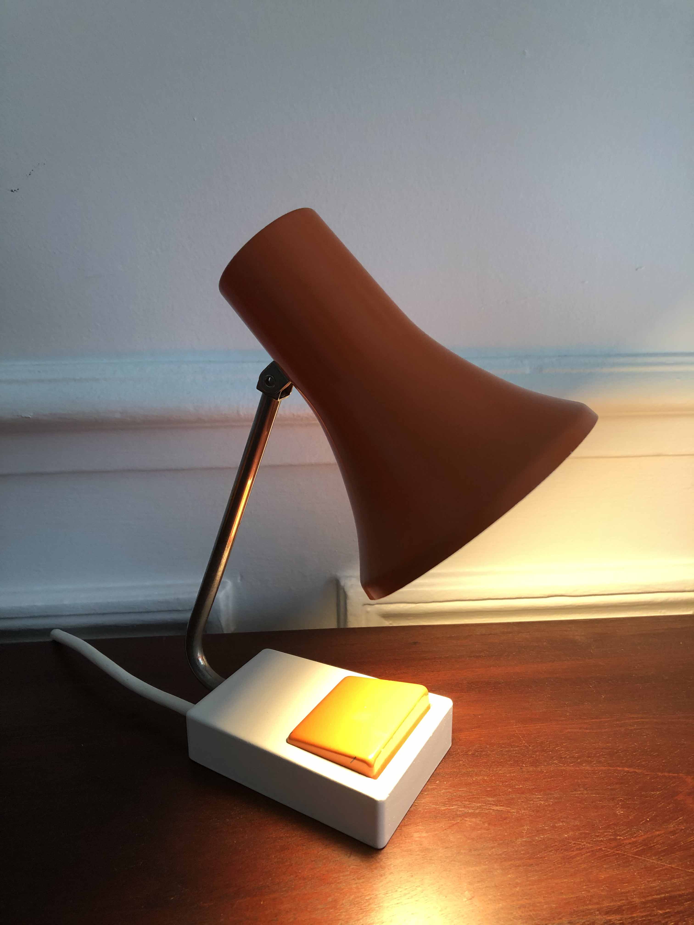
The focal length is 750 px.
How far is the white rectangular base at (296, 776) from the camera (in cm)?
40.0
